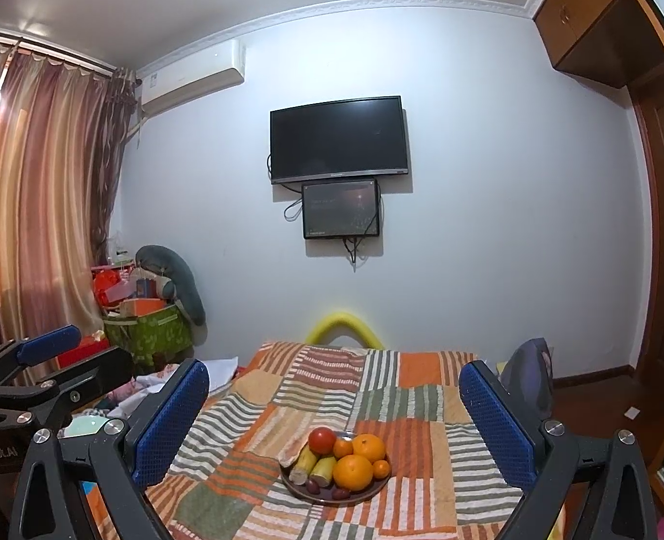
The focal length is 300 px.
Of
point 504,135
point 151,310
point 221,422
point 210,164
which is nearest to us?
point 221,422

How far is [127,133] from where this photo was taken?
5.936 ft

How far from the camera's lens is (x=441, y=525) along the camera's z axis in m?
0.294

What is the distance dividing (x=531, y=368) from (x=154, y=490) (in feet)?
5.178

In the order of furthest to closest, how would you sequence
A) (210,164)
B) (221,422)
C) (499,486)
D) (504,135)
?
(210,164) > (504,135) > (221,422) > (499,486)

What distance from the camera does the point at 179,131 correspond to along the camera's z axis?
171.8cm

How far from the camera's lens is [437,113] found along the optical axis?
4.561ft

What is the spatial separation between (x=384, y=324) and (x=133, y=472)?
5.146 ft

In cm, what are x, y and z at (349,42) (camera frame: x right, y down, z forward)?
(10.7, -136.9, 142.7)

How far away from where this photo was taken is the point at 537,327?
139.9cm

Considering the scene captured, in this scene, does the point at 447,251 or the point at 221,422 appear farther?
the point at 447,251

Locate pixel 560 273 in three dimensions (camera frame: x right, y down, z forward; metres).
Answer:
(1.284, 0.006, 1.336)

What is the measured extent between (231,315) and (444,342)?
1256mm

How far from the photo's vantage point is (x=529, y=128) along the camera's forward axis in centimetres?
128.1

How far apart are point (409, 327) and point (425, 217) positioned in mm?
582

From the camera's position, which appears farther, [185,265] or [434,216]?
[185,265]

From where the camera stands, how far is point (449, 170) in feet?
4.652

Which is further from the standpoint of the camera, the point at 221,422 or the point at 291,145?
the point at 291,145

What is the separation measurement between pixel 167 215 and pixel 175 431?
203.3 cm

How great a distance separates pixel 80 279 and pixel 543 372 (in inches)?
106.08

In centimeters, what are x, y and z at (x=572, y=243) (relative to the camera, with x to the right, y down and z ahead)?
(136.2, -16.6, 130.0)

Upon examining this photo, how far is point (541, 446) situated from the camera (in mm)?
62

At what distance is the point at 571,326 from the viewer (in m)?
1.347
